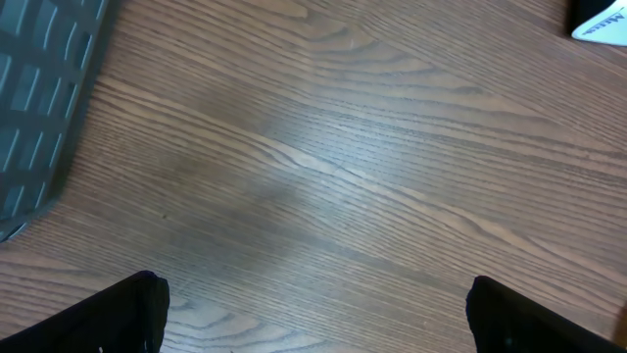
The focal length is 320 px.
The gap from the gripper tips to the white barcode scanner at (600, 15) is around 14 in.
